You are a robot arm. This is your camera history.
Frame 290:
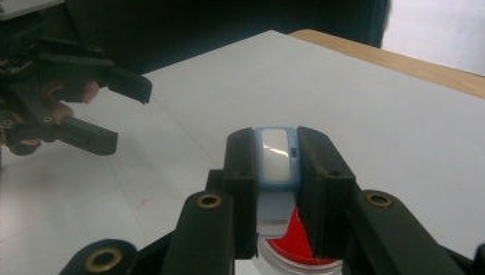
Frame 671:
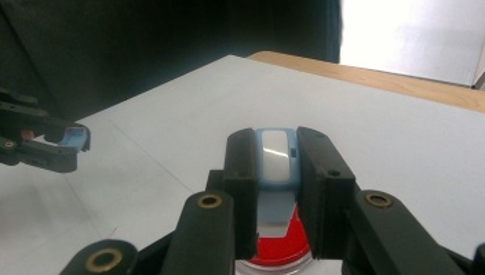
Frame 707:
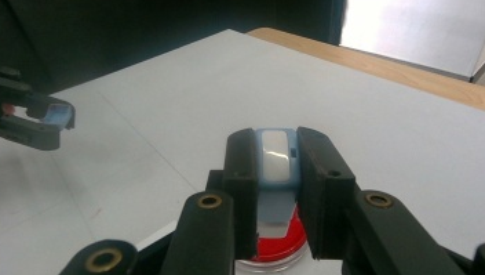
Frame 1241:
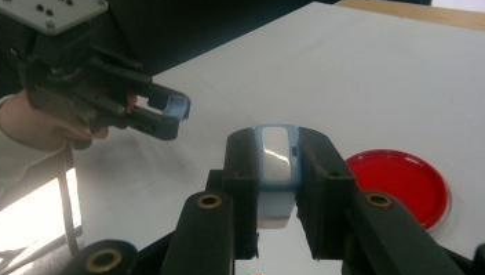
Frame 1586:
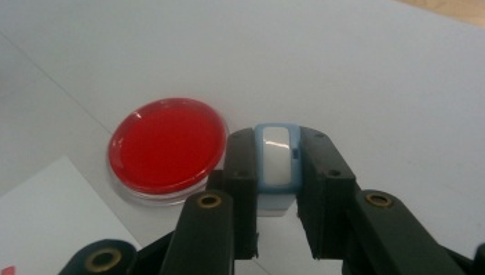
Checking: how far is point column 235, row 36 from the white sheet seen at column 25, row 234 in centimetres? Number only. 22
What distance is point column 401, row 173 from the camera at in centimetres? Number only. 19
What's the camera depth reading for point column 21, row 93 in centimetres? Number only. 26
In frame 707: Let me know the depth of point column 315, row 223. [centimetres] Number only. 8
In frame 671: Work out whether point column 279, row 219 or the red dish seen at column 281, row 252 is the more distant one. red dish seen at column 281, row 252
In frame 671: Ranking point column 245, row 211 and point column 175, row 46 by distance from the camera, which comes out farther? point column 175, row 46
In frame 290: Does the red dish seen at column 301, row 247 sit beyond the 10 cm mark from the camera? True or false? True
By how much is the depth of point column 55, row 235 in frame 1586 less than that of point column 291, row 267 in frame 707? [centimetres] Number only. 4
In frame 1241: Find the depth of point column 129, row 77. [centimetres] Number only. 27
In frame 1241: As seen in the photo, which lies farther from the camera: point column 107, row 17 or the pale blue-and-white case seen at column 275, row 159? point column 107, row 17
